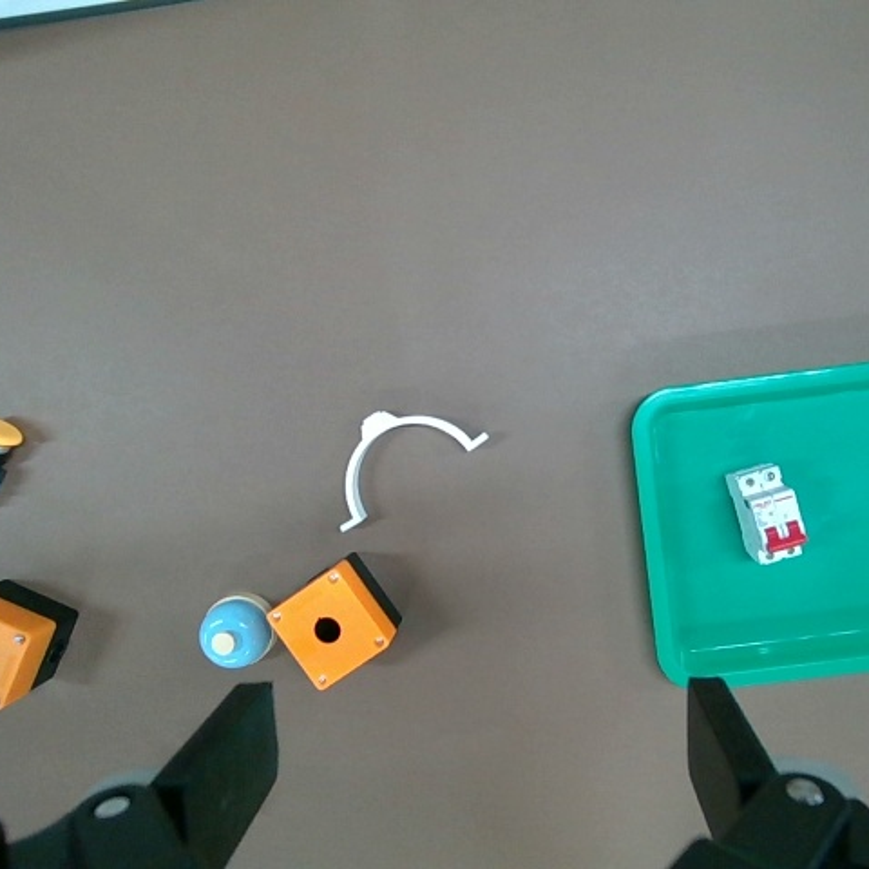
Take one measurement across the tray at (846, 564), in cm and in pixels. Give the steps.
Physical span: about 26.2 cm
Endpoints: (823, 370), (859, 670)
Apparent span = sqrt((859 - 823)^2 + (670 - 370)^2) = 302 px
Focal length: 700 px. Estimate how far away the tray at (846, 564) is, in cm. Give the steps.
Distance = focal length * physical span / apparent span = 700 * 26.2 / 302 = 60.7 cm
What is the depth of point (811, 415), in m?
0.607
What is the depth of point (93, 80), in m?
0.600
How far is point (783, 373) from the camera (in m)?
0.608
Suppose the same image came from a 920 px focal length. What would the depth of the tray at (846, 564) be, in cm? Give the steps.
Distance = focal length * physical span / apparent span = 920 * 26.2 / 302 = 79.8 cm
